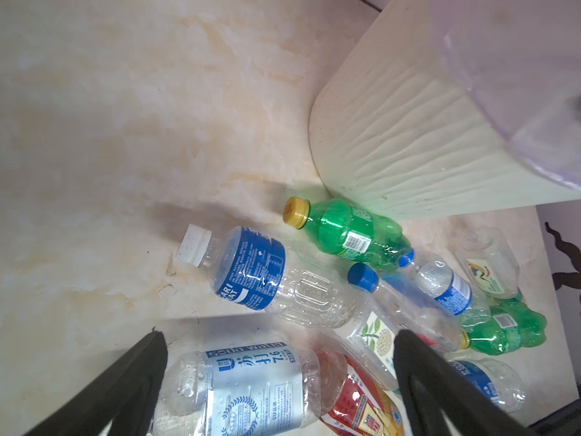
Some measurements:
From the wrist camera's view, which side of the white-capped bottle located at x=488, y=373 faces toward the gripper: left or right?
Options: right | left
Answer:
left
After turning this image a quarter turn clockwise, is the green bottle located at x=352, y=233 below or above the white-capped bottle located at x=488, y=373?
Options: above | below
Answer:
above
